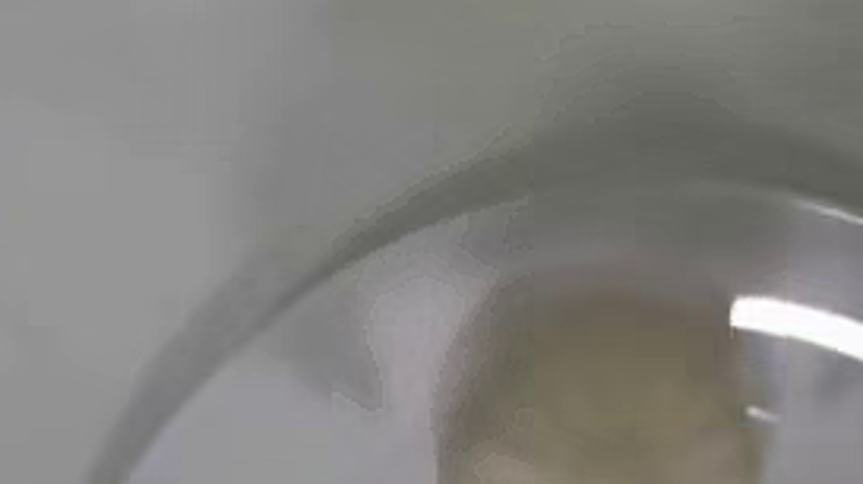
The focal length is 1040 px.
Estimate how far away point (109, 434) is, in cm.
27.1
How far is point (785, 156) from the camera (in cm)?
28.2
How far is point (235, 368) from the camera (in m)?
0.260
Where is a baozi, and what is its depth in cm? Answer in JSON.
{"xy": [592, 447], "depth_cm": 27.0}
